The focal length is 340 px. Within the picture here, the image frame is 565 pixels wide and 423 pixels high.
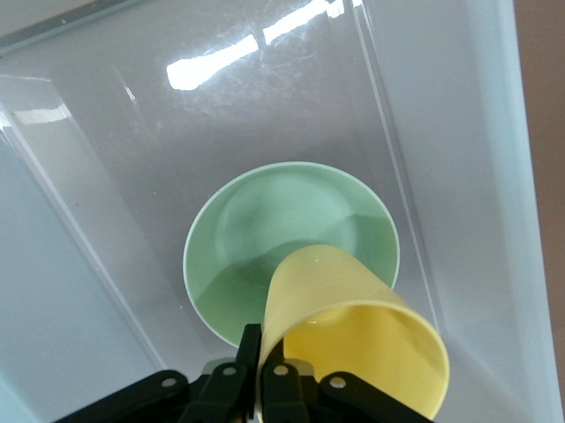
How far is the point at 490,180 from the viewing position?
0.513 feet

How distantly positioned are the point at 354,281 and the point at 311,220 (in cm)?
8.3

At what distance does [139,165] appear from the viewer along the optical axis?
21.1 cm

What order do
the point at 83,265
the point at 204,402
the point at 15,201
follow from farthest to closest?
the point at 83,265
the point at 15,201
the point at 204,402

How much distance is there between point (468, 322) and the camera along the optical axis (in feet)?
0.758

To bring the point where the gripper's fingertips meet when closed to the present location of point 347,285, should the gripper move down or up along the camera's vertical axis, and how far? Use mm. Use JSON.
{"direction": "up", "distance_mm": 31}

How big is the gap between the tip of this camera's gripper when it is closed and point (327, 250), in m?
0.074

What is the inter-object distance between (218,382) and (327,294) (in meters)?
0.054

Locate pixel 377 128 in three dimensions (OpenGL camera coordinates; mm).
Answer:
(59, 55, -217)

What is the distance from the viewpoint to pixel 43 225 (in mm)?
202

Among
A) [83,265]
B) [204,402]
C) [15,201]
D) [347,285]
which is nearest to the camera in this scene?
[204,402]

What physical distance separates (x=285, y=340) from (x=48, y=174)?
0.176 meters

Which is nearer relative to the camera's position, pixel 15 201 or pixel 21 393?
pixel 21 393

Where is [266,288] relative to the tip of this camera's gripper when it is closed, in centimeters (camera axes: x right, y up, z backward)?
(-0.3, 1.0, -7.7)

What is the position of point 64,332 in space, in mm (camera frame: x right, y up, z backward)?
(-121, -64, -185)

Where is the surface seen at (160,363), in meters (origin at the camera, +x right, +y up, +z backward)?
(-0.095, -0.112, -0.257)

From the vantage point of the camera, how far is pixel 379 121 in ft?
0.708

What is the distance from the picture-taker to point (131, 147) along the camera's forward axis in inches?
8.16

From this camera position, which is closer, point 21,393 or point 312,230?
point 21,393

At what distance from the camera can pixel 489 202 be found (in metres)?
0.163

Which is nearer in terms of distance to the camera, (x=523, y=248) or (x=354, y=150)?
(x=523, y=248)

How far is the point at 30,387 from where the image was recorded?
15.5 centimetres

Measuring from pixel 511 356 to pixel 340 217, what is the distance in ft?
0.417

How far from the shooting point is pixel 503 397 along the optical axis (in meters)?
0.219

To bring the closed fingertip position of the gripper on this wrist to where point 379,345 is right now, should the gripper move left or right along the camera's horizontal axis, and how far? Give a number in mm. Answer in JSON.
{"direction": "right", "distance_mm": 63}

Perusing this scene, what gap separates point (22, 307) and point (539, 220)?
0.333 metres

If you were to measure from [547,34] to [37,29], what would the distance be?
0.296 meters
